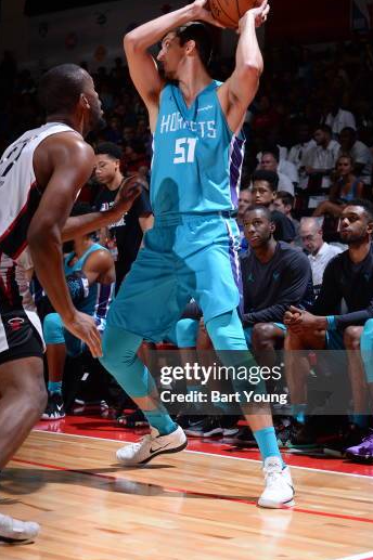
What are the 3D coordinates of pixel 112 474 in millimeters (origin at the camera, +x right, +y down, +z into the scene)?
(-361, 949, 4498)

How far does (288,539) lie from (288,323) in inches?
90.9

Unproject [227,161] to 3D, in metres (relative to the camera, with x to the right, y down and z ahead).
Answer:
(0.19, -0.54, 4.20)

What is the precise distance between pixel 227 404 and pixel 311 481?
153 centimetres

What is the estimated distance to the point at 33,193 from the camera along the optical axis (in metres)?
3.22

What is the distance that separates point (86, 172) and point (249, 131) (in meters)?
8.53

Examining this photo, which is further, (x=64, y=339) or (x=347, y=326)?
(x=64, y=339)

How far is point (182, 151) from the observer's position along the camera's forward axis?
422 centimetres

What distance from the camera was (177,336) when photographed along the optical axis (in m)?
6.21

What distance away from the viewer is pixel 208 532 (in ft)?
10.9

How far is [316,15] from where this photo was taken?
13.8 metres

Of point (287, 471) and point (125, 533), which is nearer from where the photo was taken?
point (125, 533)

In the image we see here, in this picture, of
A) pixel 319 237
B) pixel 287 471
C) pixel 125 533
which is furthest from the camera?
pixel 319 237

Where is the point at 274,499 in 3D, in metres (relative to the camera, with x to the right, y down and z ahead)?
(0.36, 0.89, 3.74)

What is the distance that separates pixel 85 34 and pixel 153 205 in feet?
43.6

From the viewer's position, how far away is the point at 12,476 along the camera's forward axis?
4407 millimetres

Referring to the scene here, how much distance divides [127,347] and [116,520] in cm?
105

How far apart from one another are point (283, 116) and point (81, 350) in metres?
5.30

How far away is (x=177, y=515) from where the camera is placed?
3620 millimetres

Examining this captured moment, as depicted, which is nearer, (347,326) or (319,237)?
(347,326)

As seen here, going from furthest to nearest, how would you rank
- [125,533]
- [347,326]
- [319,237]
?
[319,237] → [347,326] → [125,533]

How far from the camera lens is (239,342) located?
13.1 ft

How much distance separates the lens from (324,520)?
3556 millimetres
